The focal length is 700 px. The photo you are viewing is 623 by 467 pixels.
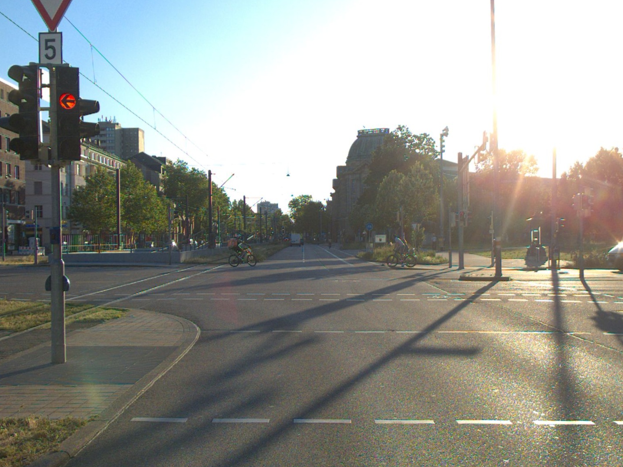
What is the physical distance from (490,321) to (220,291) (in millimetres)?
9783

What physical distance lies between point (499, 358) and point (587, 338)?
115 inches

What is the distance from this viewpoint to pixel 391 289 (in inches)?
854

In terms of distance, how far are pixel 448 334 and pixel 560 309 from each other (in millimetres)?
5391

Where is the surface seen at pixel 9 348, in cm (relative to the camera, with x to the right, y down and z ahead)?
(-434, 157, 1015)

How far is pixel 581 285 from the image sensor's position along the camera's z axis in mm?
22900

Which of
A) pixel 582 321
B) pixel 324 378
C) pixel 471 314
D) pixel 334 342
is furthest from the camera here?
pixel 471 314

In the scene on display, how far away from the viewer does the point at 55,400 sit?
22.1 ft

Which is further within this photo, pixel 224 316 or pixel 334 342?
pixel 224 316

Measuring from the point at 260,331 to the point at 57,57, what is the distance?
5.29 metres

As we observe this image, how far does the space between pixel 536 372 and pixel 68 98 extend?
636 cm

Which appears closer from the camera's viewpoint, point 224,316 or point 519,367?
point 519,367

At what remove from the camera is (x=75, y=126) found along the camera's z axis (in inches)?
333

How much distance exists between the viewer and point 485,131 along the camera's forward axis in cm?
3337

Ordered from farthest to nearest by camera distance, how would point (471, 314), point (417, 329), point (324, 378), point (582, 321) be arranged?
point (471, 314), point (582, 321), point (417, 329), point (324, 378)

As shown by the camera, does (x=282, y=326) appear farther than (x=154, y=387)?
Yes

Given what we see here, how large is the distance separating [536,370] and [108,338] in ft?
20.8

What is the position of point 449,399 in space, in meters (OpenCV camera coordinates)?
(1.36, 1.55, 6.84)

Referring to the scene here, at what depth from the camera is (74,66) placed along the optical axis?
8.39m

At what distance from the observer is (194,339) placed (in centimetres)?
1073

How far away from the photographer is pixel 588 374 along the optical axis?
26.4 feet

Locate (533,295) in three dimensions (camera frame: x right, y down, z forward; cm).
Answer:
(619, 164, 1935)

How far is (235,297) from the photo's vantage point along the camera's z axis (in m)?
18.5
